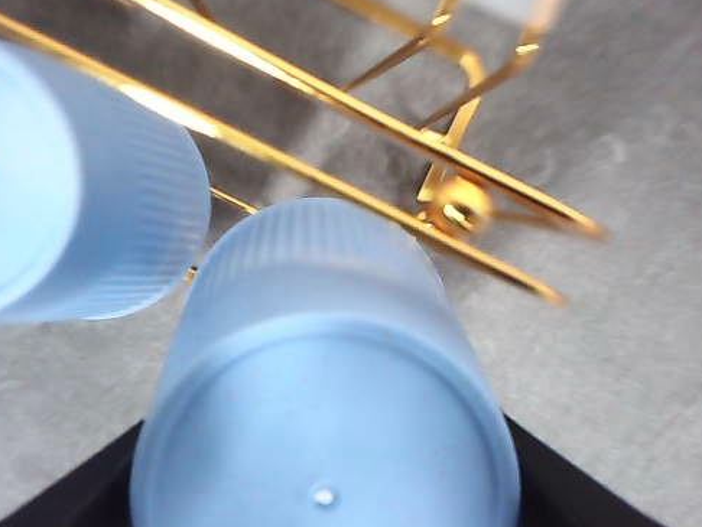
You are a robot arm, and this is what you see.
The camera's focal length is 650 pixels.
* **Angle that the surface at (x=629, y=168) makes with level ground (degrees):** 0
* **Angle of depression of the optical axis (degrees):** 81
